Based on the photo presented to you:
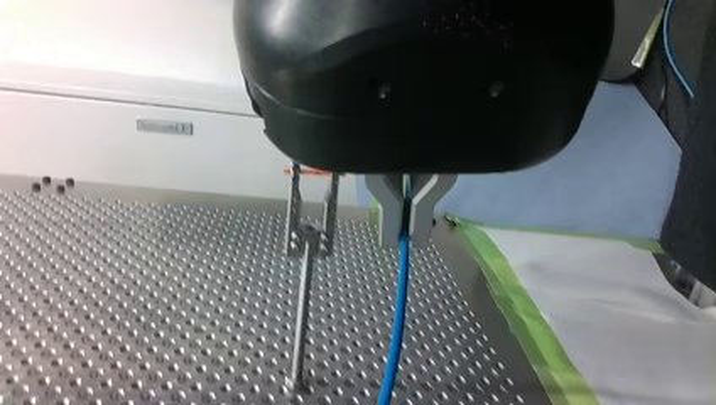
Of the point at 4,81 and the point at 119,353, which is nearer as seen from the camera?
the point at 119,353

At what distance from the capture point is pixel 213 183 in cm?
119.6

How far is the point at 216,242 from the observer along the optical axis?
1.919 feet

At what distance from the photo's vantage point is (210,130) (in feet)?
3.776

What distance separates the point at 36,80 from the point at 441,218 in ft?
3.110

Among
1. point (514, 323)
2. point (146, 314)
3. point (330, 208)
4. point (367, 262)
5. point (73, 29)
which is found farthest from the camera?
point (73, 29)

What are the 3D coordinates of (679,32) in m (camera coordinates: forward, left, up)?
(1.062, -0.653, 0.384)

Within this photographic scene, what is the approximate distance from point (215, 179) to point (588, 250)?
2.692 ft

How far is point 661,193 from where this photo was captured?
0.953 m

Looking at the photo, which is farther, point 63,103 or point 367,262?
point 63,103

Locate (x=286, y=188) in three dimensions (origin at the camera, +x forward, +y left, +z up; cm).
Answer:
(121.8, 18.5, 7.2)

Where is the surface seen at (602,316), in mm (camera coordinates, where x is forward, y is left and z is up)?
(558, -258, -106)

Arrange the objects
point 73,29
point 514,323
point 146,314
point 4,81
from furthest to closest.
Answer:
point 73,29 > point 4,81 > point 514,323 > point 146,314

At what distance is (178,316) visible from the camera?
1.452ft

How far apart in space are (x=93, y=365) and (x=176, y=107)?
0.860 m

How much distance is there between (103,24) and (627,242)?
1.250 metres

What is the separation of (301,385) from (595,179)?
0.804m

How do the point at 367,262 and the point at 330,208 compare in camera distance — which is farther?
the point at 367,262

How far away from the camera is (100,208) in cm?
62.9

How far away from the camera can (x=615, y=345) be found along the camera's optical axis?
50.8 centimetres

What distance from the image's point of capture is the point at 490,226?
778 mm

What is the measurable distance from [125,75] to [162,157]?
28.9 cm

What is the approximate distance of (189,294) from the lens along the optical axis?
475 millimetres
